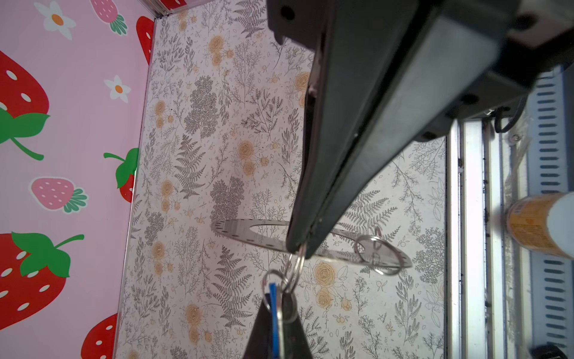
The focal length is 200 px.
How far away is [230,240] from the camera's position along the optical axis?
17.37 inches

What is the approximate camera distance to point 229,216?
448 mm

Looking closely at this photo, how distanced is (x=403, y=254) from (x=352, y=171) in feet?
1.105

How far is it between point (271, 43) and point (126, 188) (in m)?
0.529

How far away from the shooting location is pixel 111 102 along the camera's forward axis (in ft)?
1.744

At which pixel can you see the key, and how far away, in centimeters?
(273, 308), 7.6 centimeters

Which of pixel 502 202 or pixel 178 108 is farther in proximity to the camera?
pixel 178 108

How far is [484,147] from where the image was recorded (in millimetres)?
313

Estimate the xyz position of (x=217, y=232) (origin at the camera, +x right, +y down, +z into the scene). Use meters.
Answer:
(-0.135, 0.090, 0.446)

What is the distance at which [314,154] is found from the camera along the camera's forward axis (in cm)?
6.3

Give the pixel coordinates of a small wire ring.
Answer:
(271, 280)

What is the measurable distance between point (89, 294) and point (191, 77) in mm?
574

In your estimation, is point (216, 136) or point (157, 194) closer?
point (216, 136)

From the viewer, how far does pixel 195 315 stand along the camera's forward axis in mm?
454

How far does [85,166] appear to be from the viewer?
1.586ft

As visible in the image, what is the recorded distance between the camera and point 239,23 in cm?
49.2

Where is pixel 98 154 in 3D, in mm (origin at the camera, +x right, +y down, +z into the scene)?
(-456, -83, 508)

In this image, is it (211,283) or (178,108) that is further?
(178,108)

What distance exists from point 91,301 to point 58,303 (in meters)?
0.067
